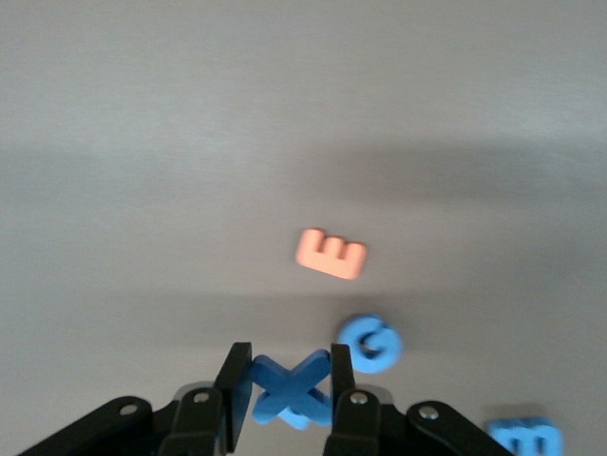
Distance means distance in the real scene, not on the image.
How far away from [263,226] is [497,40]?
15.2cm

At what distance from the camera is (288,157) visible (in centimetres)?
21.2

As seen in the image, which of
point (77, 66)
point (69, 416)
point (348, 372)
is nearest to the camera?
point (348, 372)

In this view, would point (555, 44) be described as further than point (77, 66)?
No

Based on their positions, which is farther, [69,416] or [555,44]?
[69,416]

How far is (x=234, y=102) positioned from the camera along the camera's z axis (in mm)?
209

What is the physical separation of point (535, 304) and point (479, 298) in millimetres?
31

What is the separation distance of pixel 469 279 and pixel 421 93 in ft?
0.337

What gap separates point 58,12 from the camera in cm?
20.8

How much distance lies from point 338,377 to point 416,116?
0.137m

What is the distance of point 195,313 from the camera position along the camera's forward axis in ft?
0.765

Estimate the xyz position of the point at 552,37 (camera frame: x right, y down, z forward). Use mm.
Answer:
(123, -94, 192)

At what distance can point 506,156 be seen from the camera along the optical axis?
204 mm

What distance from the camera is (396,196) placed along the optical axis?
0.695 ft

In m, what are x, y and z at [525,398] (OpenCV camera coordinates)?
(0.129, 0.099, 0.227)

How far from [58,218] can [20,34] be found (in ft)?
0.320

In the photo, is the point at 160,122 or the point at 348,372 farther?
the point at 160,122

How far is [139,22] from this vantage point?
20.6 cm

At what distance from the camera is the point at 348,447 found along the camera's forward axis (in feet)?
0.291

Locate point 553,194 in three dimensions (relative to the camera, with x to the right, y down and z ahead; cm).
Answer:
(13.2, -1.7, 20.5)

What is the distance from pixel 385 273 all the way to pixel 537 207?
3.43 inches

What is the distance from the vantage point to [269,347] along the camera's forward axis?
0.234m

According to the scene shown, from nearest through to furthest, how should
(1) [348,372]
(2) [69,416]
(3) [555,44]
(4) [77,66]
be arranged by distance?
1. (1) [348,372]
2. (3) [555,44]
3. (4) [77,66]
4. (2) [69,416]
